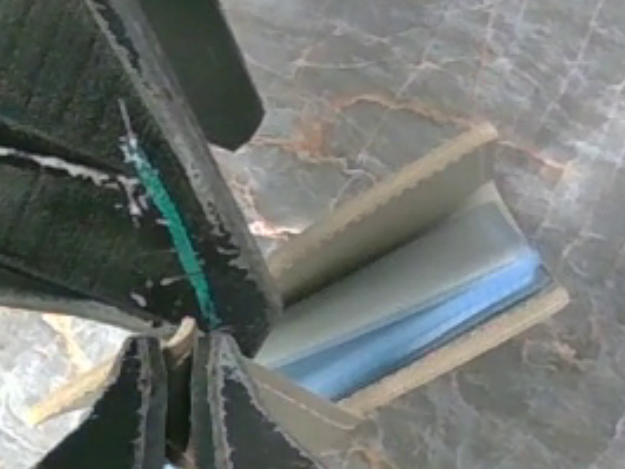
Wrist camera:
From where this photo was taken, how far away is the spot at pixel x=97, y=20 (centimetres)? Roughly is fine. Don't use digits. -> Twelve centimetres.
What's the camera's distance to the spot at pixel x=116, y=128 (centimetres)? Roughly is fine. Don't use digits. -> Fourteen centimetres.
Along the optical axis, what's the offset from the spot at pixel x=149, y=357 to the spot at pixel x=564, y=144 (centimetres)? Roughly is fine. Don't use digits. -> Thirteen centimetres.
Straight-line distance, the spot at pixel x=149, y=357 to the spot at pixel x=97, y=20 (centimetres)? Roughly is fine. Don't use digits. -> Four centimetres.
